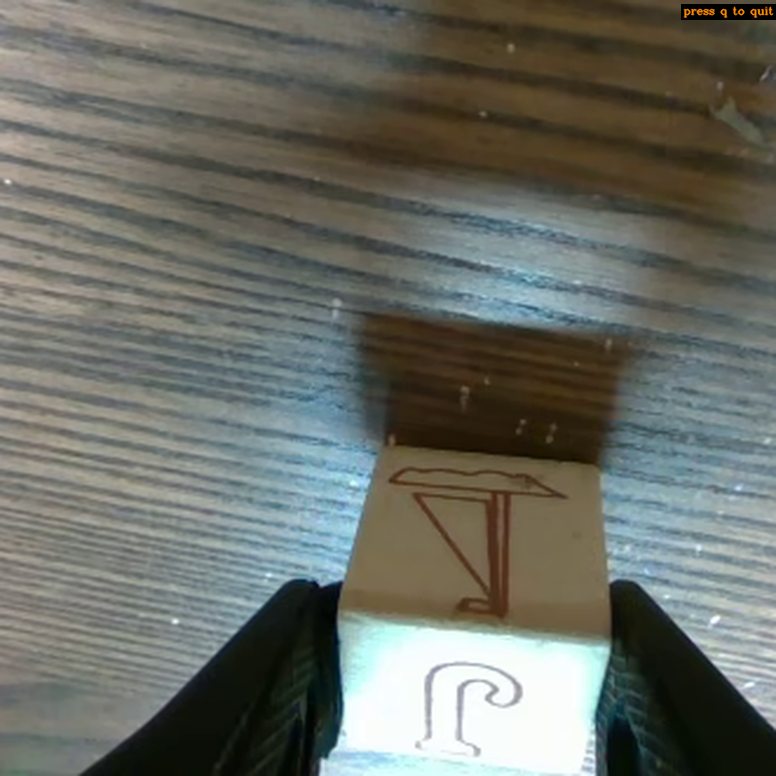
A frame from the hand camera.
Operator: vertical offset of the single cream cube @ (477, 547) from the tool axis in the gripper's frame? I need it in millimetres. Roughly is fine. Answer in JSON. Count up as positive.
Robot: {"up_mm": 12}
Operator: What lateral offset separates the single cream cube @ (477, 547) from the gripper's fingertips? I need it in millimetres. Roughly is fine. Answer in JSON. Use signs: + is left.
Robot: {"left_mm": -5}
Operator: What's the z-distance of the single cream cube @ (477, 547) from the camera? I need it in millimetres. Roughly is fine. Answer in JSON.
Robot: {"estimate_mm": 91}
